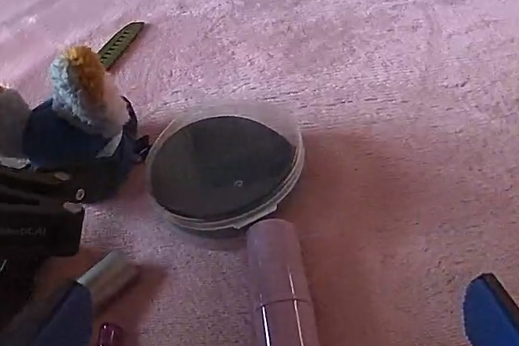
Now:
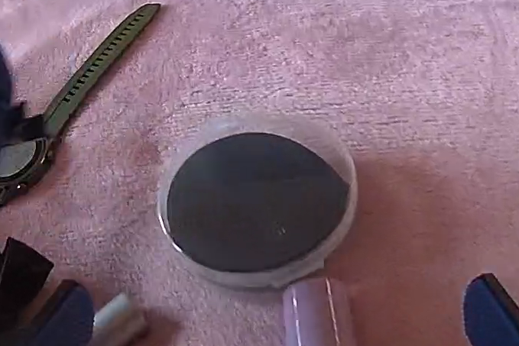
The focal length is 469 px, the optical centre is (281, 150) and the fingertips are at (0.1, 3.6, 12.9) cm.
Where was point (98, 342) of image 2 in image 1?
[96, 291]
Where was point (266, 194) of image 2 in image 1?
[230, 159]
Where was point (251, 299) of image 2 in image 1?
[221, 246]
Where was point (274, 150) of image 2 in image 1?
[237, 128]
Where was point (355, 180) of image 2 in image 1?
[302, 143]
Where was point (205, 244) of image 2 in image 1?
[182, 199]
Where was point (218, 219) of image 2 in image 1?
[192, 182]
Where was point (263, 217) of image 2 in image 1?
[228, 178]
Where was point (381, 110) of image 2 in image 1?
[329, 94]
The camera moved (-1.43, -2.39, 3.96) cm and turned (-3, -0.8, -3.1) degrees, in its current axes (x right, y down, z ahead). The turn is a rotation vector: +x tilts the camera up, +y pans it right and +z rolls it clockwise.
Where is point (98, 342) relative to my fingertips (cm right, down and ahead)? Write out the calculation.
In image 1: (96, 291)
Lens distortion: too large to triangulate
Depth ~ 15.2 cm
Right of the camera ~ -6.7 cm
Down from the camera ~ 7.0 cm
From the fingertips = (right, down, depth) - fingertips = (-6.7, 7.0, 15.2) - (0.1, 3.6, 12.9) = (-6.8, 3.4, 2.3) cm
Is that point where the fingertips would close? no
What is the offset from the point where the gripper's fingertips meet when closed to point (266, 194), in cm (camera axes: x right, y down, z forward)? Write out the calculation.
In image 1: (230, 159)
Lens distortion: small
Corrected for the turn = (230, 159) rotated by (3, 0.8, 3.1) degrees = (237, 132)
Disparity in y = 132 - 194 = -62 px
Pixels from centre = 132 - 150 = -18 px
Depth = (focal length * move down - pixels from centre * move ahead) / disparity = (469 * (-2.39) - (-18) * 3.96) / (-62) = (-1120.91 - (-71.28)) / (-62) = -1049.63 / (-62) = 16.9 cm
Right of the camera = (x - centre x) * depth / focal length = (266 - 281) * 16.9 / 469 = -0.5 cm
Down from the camera = (y - centre y) * depth / focal length = (194 - 150) * 16.9 / 469 = 1.6 cm
From the fingertips = (right, down, depth) - fingertips = (-0.5, 1.6, 16.9) - (0.1, 3.6, 12.9) = (-0.6, -2.0, 4.0) cm
Is that point where the fingertips would close? no
